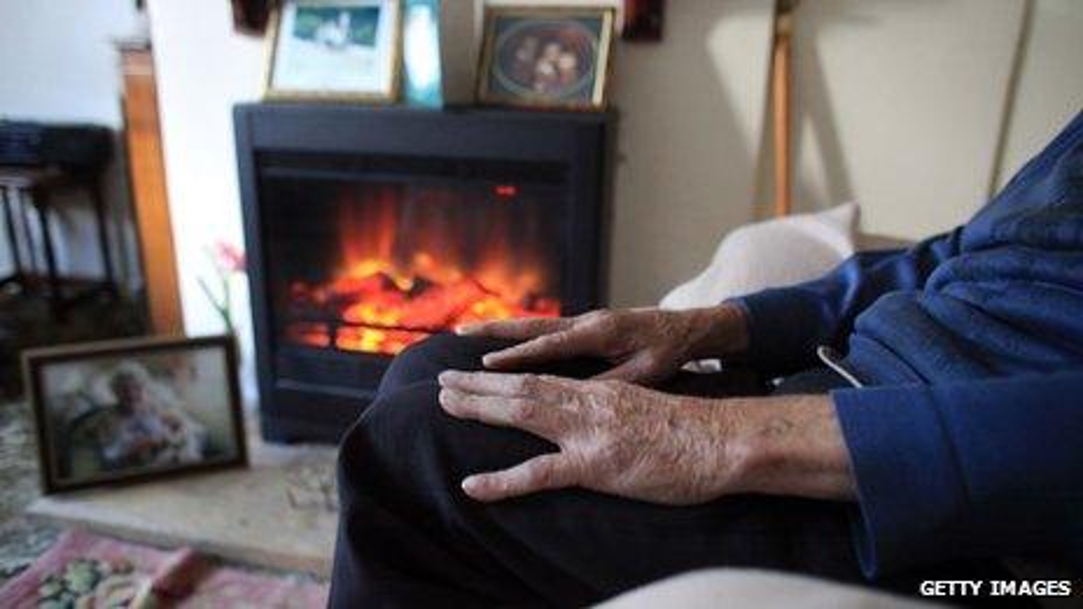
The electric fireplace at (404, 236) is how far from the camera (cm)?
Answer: 153.9 cm
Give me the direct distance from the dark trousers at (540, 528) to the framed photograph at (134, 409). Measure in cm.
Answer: 97.0 cm
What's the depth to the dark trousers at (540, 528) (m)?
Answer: 0.662 m
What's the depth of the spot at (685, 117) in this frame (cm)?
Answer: 146.4 cm
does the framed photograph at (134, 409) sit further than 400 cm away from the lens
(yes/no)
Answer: No
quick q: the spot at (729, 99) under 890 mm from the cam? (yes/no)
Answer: No
